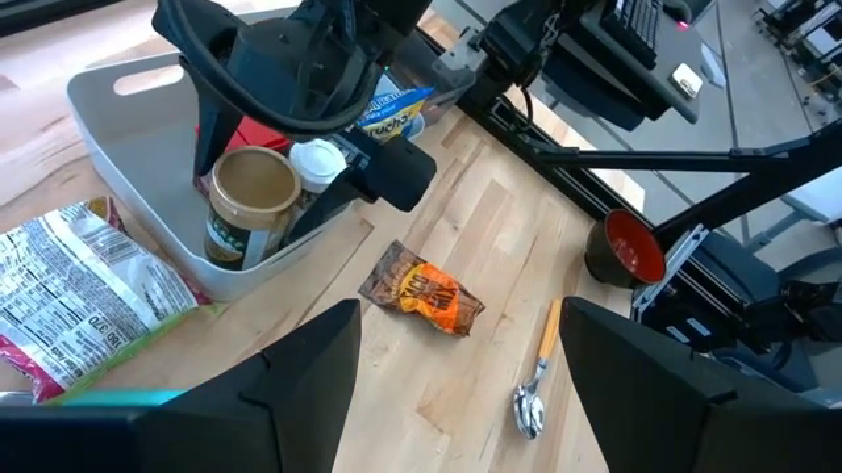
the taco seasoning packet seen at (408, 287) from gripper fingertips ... 33 cm.
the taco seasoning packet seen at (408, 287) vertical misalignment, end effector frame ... Down by 14 cm.
